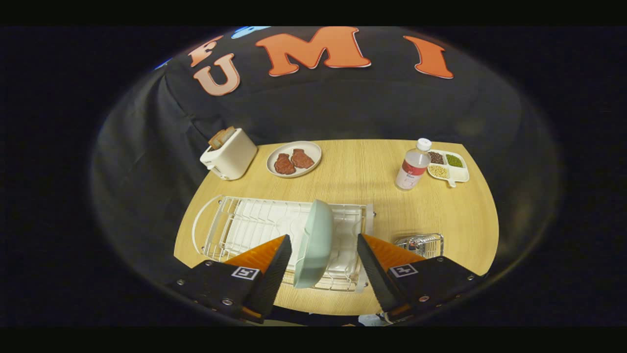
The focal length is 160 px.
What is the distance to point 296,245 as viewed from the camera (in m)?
0.349

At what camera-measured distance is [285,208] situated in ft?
1.367

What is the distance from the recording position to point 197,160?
739mm

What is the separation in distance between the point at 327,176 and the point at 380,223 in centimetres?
21.2

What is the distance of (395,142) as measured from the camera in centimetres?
49.8

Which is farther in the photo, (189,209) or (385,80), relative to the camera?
(189,209)

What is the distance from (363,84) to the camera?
37.2 cm

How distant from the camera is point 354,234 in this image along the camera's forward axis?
0.331m

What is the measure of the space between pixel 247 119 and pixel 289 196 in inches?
16.44

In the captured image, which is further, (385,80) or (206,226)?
(206,226)

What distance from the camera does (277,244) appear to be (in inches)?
4.89

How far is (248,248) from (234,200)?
0.621 ft

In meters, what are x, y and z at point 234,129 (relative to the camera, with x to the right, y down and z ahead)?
(-0.302, -0.221, 0.495)

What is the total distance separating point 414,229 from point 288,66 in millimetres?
608

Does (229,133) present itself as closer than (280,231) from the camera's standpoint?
No

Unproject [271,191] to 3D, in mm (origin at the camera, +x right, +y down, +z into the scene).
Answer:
(-141, 29, 471)

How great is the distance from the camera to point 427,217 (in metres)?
0.324

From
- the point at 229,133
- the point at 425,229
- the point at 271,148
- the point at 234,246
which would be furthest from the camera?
the point at 271,148

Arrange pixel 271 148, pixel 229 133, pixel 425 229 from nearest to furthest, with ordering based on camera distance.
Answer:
pixel 425 229, pixel 229 133, pixel 271 148

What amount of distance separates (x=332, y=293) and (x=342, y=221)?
195mm

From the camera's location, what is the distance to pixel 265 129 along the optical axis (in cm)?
60.5

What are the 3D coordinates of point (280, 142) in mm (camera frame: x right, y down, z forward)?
(-159, -199, 656)

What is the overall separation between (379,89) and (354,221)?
42.9cm
